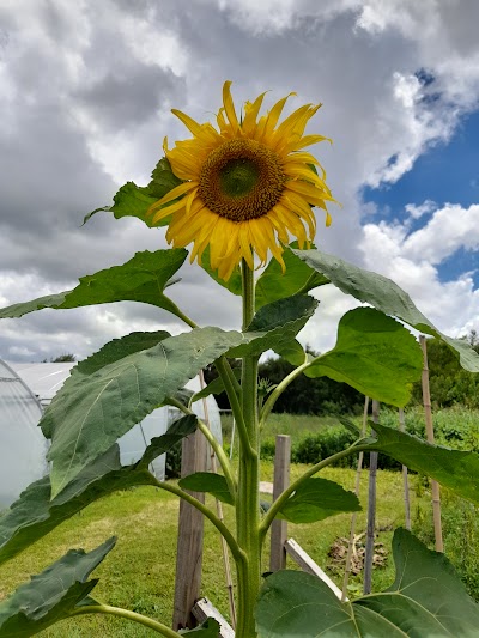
Tell me the width of the flower center near <241, 180> in the real world. Give it in m.
Answer: 0.13 m.
Tell me the width of the sunflower near <244, 184> in the real world. Give it in m.
Answer: 0.30 m.
Which object, the green leaf near <122, 395> or the flower center near <241, 180>, has more distance to the camera?
Answer: The flower center.
